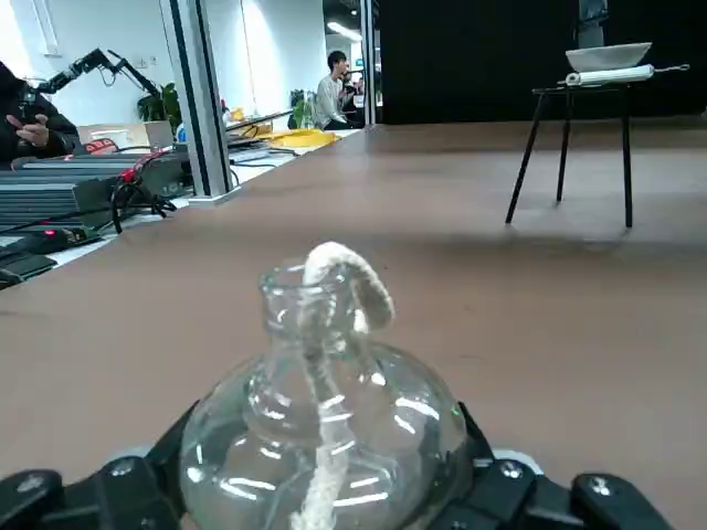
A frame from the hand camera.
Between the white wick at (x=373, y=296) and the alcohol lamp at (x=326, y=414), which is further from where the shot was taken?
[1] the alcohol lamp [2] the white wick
2
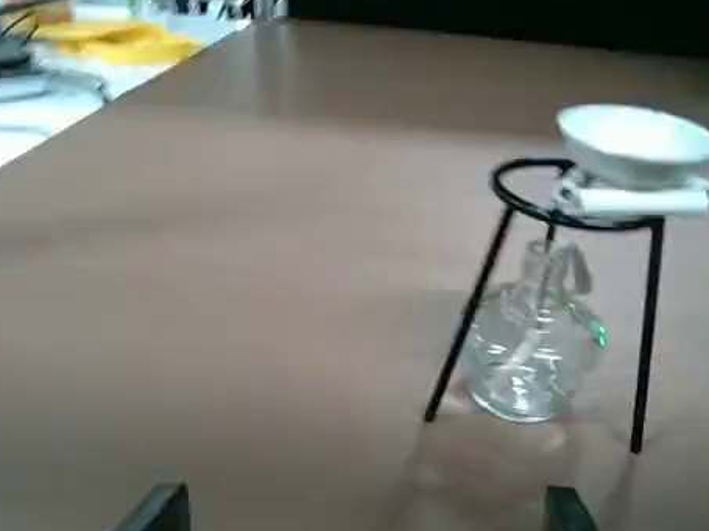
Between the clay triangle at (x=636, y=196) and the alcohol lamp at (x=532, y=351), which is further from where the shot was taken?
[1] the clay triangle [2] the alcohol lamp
2
